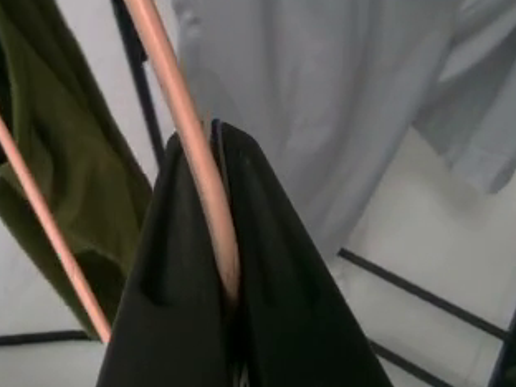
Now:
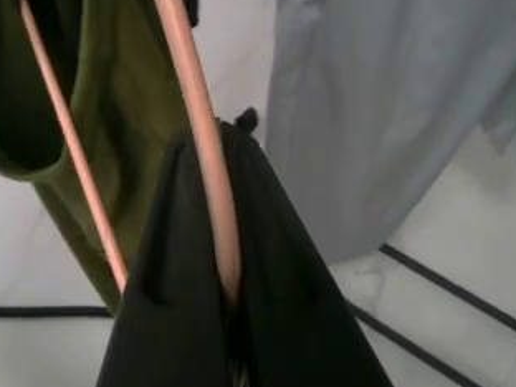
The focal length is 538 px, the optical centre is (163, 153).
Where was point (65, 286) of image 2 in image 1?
[44, 312]
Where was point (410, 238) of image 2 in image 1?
[372, 245]
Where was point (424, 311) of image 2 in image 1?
[388, 314]
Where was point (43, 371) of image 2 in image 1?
out of view
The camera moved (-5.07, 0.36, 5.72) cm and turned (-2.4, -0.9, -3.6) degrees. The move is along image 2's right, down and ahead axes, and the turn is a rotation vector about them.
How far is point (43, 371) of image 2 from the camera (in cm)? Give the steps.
Same point in image 1: out of view, so can't triangulate
Depth by eye: about 101.4 cm
